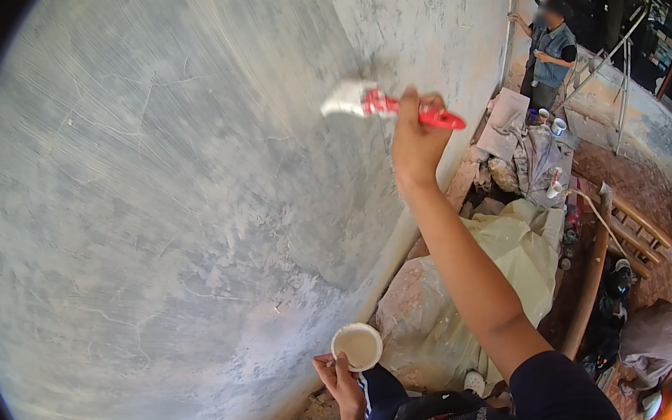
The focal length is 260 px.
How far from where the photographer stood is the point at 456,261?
279mm

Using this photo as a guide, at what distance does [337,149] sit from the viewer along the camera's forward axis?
17.52 inches

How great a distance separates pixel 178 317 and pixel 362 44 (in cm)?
49.5

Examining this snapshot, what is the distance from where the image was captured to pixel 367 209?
65.8cm

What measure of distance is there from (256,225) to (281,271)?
13.6 centimetres

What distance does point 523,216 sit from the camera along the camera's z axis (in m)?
1.253

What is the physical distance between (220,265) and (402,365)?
129.8cm

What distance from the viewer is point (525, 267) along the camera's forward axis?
2.683ft

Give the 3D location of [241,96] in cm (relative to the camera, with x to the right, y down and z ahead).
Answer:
(-10.7, -12.7, 25.5)

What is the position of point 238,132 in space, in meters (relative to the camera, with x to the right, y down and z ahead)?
(-0.113, -0.089, 0.273)

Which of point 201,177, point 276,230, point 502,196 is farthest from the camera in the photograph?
point 502,196

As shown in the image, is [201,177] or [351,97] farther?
[351,97]

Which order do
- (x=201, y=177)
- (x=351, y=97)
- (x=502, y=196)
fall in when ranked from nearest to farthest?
(x=201, y=177), (x=351, y=97), (x=502, y=196)

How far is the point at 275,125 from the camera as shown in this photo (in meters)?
0.312

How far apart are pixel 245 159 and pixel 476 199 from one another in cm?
161.9

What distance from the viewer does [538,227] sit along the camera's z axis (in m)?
1.232

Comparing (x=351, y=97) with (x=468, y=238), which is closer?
(x=468, y=238)

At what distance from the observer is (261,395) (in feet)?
2.024

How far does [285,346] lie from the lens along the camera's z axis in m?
0.611

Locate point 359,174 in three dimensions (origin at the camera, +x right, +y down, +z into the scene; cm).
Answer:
(5.0, -7.6, 54.6)

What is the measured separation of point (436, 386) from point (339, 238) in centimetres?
123.0

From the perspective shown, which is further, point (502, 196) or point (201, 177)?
point (502, 196)

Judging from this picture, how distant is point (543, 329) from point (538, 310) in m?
0.771
